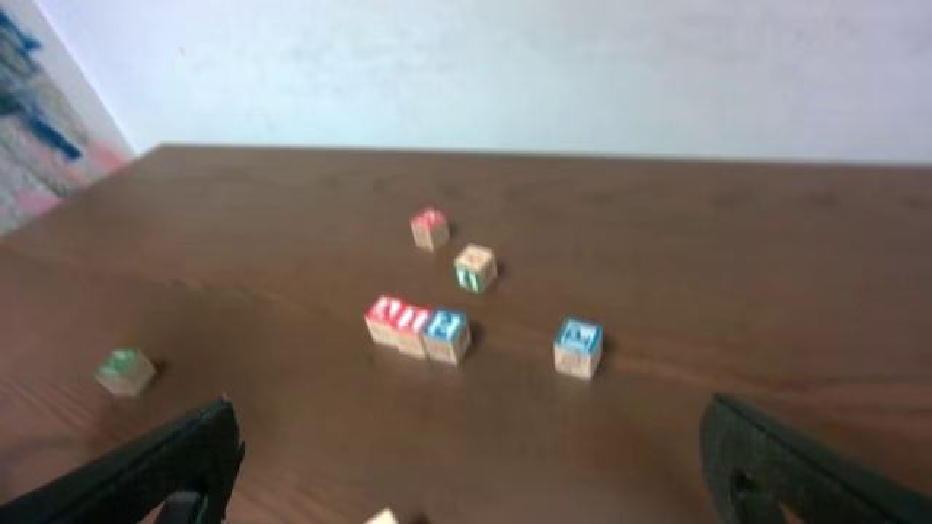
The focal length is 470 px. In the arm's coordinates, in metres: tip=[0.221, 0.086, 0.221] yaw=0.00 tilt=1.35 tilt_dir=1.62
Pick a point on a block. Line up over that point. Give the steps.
Block: at (577, 344)
Spot straight below the gripper: below the picture
Error right in the picture ~ 0.047 m
Error up in the picture ~ 0.192 m
Picture right, in the arm's axes = (cos(yaw), sin(yaw)) = (cos(0.00), sin(0.00)) = (1.000, 0.000)
Picture up, in the arm's axes = (-sin(yaw), cos(yaw)) = (0.000, 1.000)
Move = error right * picture right + error up * picture up = 0.047 * (1.000, 0.000) + 0.192 * (0.000, 1.000) = (0.047, 0.192) m
New position = tip + move = (0.221, 0.086) + (0.047, 0.192) = (0.268, 0.278) m
Length of the move = sqrt(0.047**2 + 0.192**2) = 0.198 m
Lined up before moving (within 0.02 m)? 0.198 >= 0.02, so no
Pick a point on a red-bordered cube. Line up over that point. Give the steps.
Red-bordered cube: at (386, 310)
Spot straight below the gripper: below the picture
Error right in the picture ~ -0.110 m
Error up in the picture ~ 0.254 m
Picture right, in the arm's axes = (cos(yaw), sin(yaw)) = (cos(0.00), sin(0.00)) = (1.000, 0.000)
Picture up, in the arm's axes = (-sin(yaw), cos(yaw)) = (0.000, 1.000)
Move = error right * picture right + error up * picture up = -0.110 * (1.000, 0.000) + 0.254 * (0.000, 1.000) = (-0.110, 0.254) m
New position = tip + move = (0.221, 0.086) + (-0.110, 0.254) = (0.111, 0.340) m
Length of the move = sqrt((-0.110)**2 + 0.254**2) = 0.277 m
Lined up before moving (within 0.02 m)? 0.277 >= 0.02, so no
